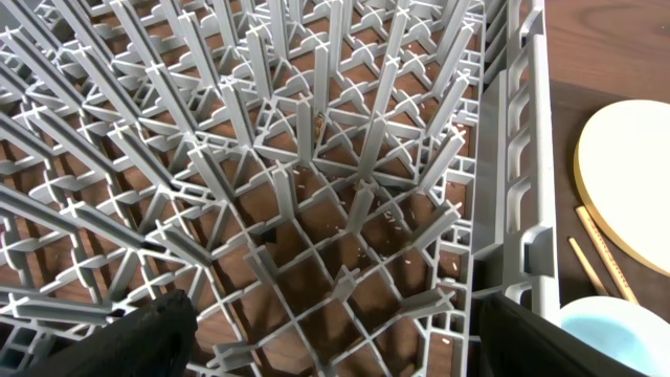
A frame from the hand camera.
Prompt: The gripper should point straight at the blue bowl at (x=612, y=330). How far must it move in each in-plane direction?
Response: right: 19 cm, down: 12 cm

Prompt: Side of the chopsticks at (x=604, y=254) with respect to the end effector: left or right?
Response: right

Prompt: What is the remaining forward travel for the fingers to reach the blue bowl at (x=612, y=330)?
Response: ~10 cm

Prompt: Along the gripper's forward direction, how far do the fingertips have left to the chopsticks at (x=604, y=254)?
Response: ~16 cm

